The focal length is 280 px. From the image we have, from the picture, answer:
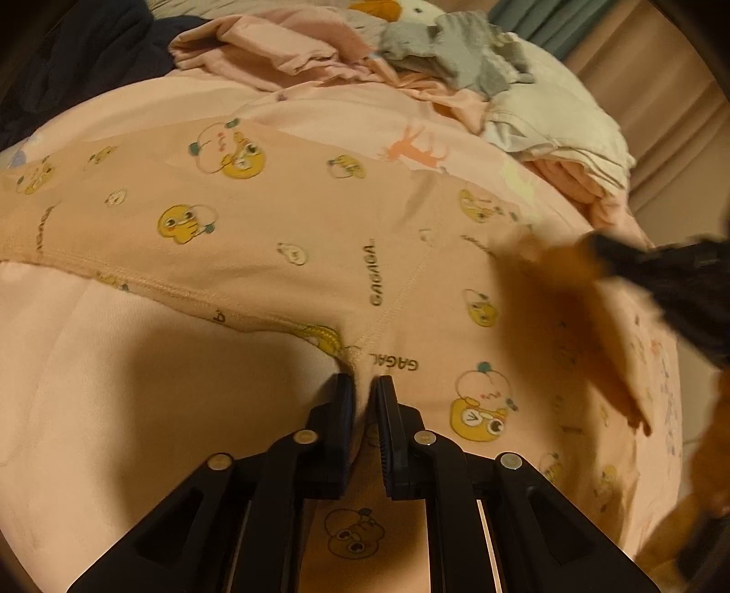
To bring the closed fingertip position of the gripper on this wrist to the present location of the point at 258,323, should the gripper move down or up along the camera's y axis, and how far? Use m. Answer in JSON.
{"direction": "up", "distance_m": 0.030}

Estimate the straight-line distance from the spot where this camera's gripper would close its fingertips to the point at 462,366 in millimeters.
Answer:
51

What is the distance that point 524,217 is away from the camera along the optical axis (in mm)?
239

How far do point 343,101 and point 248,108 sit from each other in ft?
0.259

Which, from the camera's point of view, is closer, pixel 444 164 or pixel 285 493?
pixel 285 493

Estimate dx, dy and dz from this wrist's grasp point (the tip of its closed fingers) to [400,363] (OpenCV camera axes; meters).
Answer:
(0.016, -0.012, -0.009)

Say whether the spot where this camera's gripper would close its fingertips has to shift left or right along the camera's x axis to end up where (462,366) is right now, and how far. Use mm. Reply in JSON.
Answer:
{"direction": "right", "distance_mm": 51}

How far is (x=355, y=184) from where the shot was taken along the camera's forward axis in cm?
15.9

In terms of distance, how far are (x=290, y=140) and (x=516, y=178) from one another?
253 mm

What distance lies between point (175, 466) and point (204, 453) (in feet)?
0.044

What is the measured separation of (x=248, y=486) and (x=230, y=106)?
227 mm

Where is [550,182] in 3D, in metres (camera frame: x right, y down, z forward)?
(0.287, -0.198, 0.325)

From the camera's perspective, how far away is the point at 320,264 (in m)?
0.121

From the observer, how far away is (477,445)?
4.48 inches

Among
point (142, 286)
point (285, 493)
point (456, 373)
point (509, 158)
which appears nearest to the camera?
point (285, 493)

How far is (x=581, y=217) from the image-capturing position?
0.311 meters

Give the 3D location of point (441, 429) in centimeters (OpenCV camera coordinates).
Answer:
(3.4, 5.2, 11.3)

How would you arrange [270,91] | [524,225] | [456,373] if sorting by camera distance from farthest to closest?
[524,225] > [270,91] > [456,373]

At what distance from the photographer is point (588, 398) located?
16.3cm

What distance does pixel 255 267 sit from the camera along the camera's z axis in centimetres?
10.6

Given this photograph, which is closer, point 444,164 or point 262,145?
point 262,145

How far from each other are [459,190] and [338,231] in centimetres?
12.4

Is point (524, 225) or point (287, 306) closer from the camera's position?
point (287, 306)

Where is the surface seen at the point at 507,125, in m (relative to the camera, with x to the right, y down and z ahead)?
(0.193, -0.251, 0.279)

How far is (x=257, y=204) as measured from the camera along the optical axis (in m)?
0.123

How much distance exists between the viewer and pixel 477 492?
0.210 feet

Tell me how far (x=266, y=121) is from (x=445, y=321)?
172 millimetres
